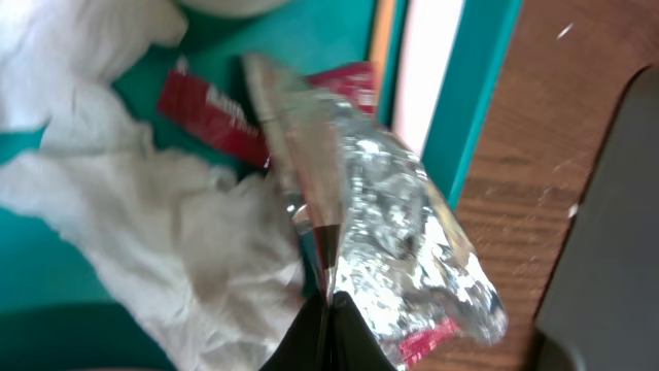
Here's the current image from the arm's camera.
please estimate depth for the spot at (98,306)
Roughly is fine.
Estimated at 12 cm.
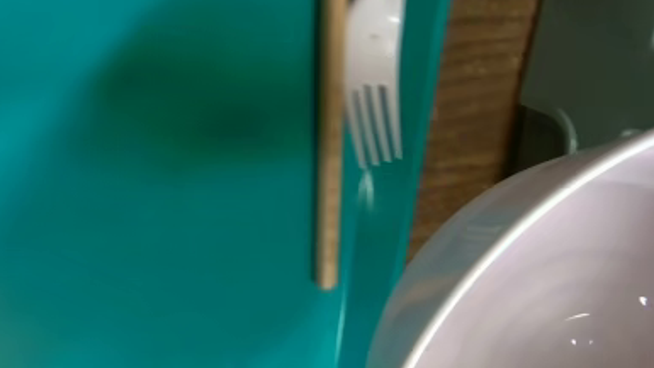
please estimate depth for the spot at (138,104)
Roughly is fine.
Estimated at 13 cm.
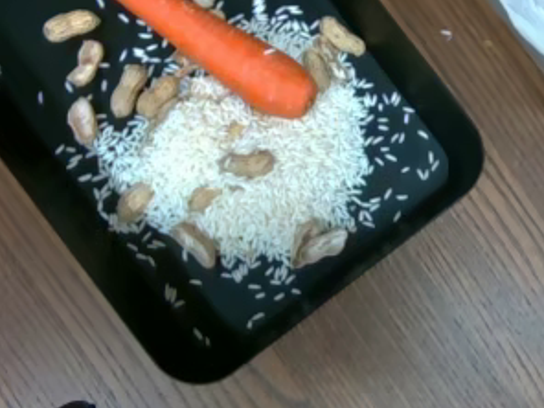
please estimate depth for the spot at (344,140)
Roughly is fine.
Estimated at 32 cm.
